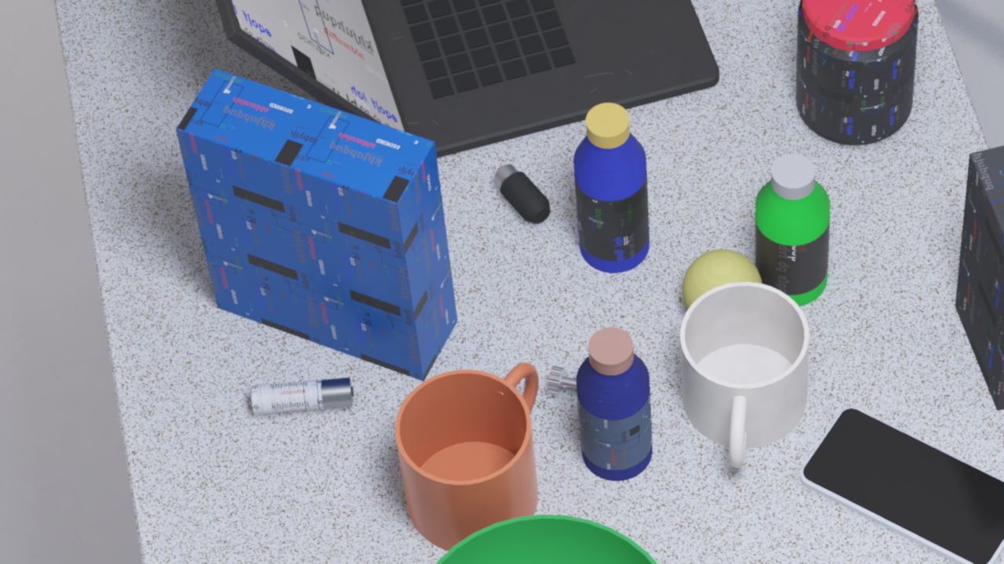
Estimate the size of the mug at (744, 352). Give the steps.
Actual size: about 12.4 cm
Edges: (744, 282), (744, 460)
Size in the image = 460 - 282 = 178 px
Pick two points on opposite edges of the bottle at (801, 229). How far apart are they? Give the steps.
Actual size: about 5.1 cm
Edges: (755, 228), (829, 230)
Size in the image = sqrt((829 - 755)^2 + (230 - 228)^2) = 74 px
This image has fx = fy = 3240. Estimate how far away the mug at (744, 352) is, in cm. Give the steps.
Depth = focal length * actual size / size in the image = 3240 * 12.4 / 178 = 225.7 cm
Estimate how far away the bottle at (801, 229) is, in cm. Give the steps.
Depth = focal length * actual size / size in the image = 3240 * 5.1 / 74 = 223.3 cm
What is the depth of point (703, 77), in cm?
242.2
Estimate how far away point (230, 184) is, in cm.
219.4
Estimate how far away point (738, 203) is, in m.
2.37
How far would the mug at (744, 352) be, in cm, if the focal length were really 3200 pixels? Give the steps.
Depth = focal length * actual size / size in the image = 3200 * 12.4 / 178 = 222.9 cm
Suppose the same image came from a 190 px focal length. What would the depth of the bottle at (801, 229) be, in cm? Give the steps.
Depth = focal length * actual size / size in the image = 190 * 5.1 / 74 = 13.1 cm
